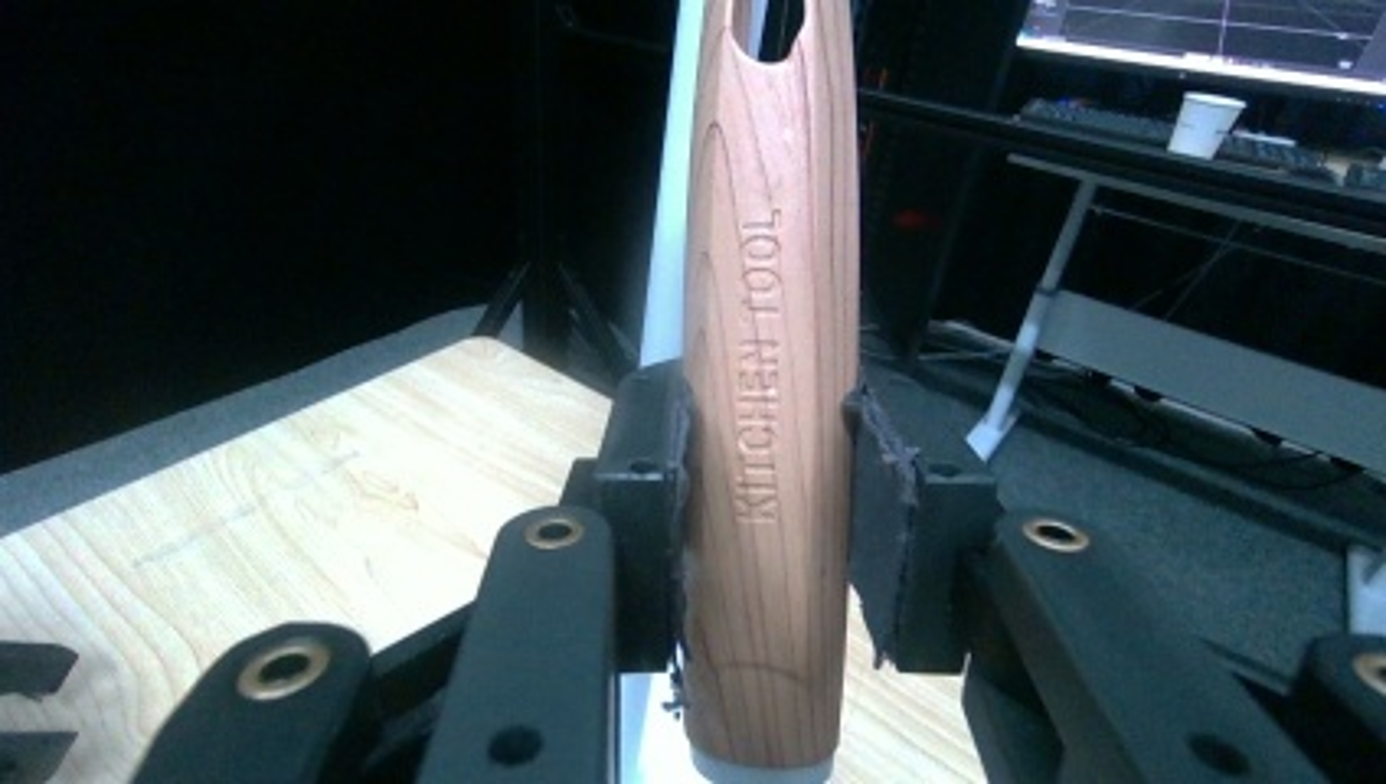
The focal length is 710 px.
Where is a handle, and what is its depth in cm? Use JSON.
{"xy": [773, 200], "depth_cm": 9.2}
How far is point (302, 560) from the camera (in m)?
0.443
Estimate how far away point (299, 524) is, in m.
0.469
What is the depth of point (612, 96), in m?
1.556
